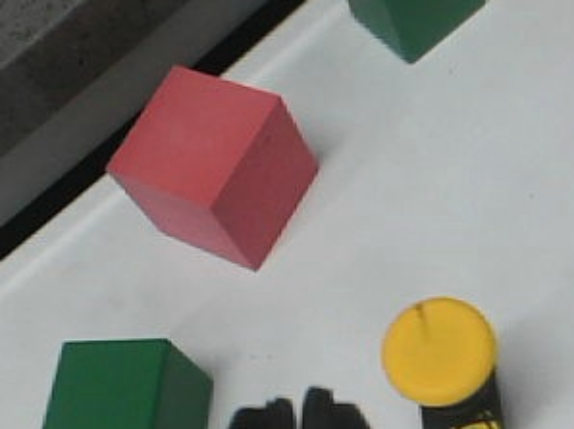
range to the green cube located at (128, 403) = 0.365 m
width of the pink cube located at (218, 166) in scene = 0.080 m
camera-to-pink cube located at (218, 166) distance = 0.393 m
